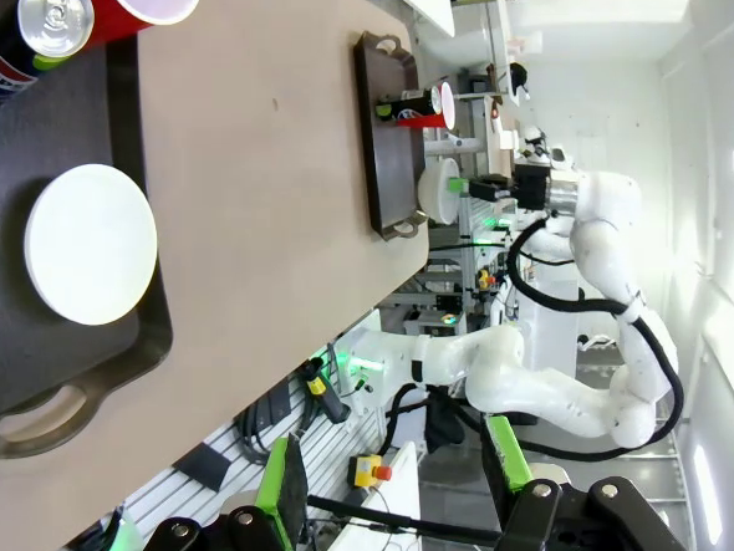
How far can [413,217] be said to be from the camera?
0.982m

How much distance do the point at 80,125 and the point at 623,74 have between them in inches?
190.81

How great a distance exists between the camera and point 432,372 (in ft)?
3.175

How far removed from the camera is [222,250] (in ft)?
1.560

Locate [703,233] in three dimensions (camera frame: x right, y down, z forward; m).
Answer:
(2.988, -0.374, 3.213)

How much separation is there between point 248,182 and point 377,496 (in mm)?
867

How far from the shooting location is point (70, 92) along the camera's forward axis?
11.32 inches

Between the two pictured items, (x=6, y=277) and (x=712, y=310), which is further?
(x=712, y=310)

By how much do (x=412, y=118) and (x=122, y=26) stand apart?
0.721 m

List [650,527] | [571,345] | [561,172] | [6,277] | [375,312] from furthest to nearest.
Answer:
[571,345] > [375,312] > [561,172] > [6,277] > [650,527]

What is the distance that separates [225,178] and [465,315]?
2.603 meters

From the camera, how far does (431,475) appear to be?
10.890 ft

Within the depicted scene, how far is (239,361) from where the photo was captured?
1.654 feet

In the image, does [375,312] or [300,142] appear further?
[375,312]

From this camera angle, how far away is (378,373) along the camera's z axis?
40.03 inches

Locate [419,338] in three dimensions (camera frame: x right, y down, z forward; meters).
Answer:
(0.120, 0.144, 1.016)

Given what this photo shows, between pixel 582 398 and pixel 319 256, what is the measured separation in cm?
58.6

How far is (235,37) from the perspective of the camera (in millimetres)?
465

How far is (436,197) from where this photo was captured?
3.294 ft

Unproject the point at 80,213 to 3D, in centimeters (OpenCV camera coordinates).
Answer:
(-19.1, -4.1, 25.7)

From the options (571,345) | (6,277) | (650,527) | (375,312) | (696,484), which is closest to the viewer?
(650,527)

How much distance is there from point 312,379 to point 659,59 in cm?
474.5

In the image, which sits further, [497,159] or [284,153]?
[497,159]
